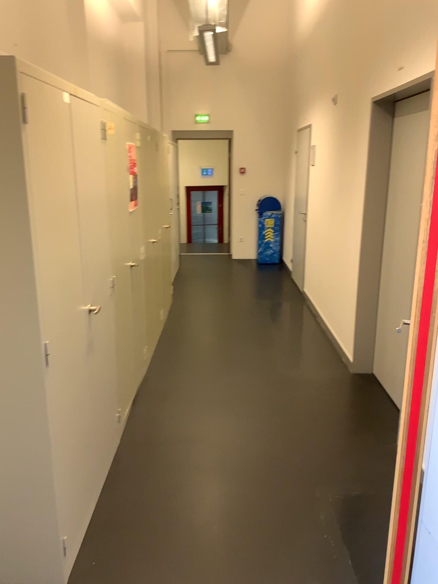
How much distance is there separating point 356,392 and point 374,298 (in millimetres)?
698

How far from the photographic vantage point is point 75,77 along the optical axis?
3.69 meters

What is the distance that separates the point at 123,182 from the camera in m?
2.97

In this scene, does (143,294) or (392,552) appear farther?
(143,294)

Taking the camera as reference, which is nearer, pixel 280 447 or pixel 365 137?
pixel 280 447

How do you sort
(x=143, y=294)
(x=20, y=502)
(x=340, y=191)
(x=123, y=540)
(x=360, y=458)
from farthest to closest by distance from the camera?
(x=340, y=191), (x=143, y=294), (x=360, y=458), (x=123, y=540), (x=20, y=502)

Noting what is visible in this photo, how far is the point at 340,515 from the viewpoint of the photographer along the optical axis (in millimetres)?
2254

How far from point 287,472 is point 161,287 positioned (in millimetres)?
2769

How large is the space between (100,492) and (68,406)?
2.41ft

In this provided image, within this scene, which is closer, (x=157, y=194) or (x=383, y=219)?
(x=383, y=219)

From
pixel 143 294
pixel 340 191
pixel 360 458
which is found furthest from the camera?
pixel 340 191

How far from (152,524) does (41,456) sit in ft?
2.40

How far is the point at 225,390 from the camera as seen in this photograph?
352 cm

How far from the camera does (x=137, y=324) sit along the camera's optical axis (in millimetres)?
3516

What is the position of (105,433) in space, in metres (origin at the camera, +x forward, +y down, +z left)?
(2.55, 0.77, 0.59)

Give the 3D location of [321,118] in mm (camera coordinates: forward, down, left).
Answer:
(4816, -1652, -1025)

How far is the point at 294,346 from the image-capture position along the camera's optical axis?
4332mm

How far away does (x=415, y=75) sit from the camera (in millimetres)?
2465

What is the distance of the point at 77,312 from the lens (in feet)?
6.74

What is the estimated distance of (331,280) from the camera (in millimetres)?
4457

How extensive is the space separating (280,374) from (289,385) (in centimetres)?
21

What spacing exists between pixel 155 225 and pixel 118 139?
5.36 ft

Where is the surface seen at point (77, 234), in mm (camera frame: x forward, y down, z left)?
(2045, -213, 590)
